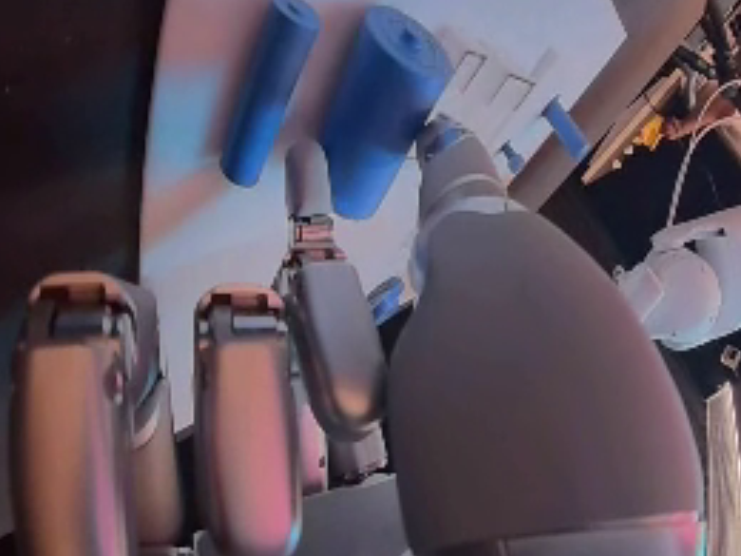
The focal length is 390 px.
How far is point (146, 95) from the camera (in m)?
0.089
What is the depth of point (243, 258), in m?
0.174
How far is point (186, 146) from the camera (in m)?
0.108
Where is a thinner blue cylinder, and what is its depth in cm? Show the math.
Pixel: (269, 86)
Endpoints: (228, 178), (300, 1)
Apparent size = sqrt((300 - 228)^2 + (178 - 1)^2) = 191 px
True size ≈ 4.7 cm
Distance from the camera = focal length * true size / apparent size = 390 * 4.7 / 191 = 9.6 cm
